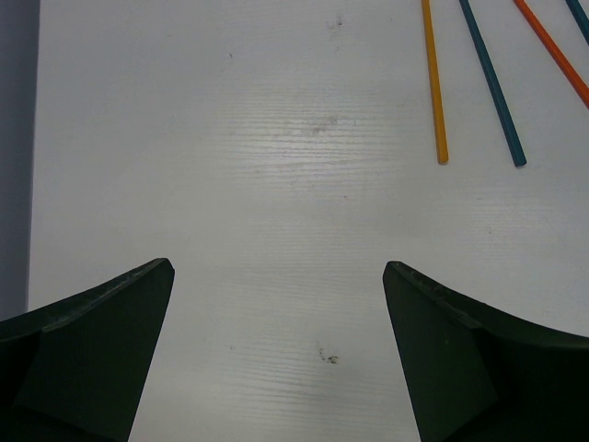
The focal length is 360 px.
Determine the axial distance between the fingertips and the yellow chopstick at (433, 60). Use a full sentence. The yellow chopstick at (433, 60) lies ahead of the gripper tips, along the gripper axis, by 7.8 in.
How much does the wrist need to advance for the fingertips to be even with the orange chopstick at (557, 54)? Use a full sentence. Projected onto the approach axis, the distance from the fingertips to the orange chopstick at (557, 54) comes to 7.3 in.
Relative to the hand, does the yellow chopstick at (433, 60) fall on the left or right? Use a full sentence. From the hand's current position, the yellow chopstick at (433, 60) is to the right.
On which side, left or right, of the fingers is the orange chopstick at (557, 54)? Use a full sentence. With respect to the fingers, the orange chopstick at (557, 54) is located on the right.
